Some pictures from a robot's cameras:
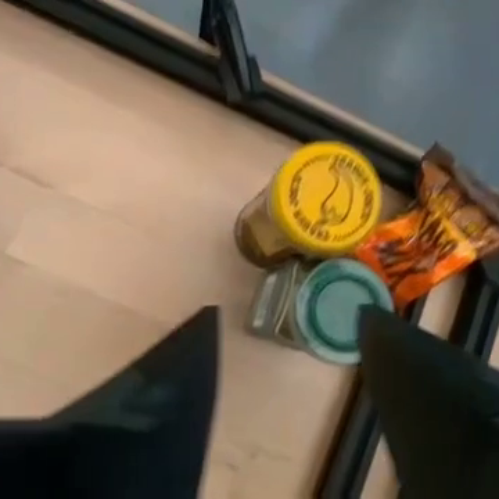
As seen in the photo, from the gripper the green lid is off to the right.
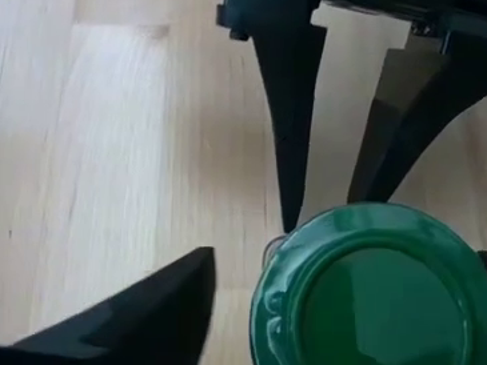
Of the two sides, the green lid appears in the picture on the right.
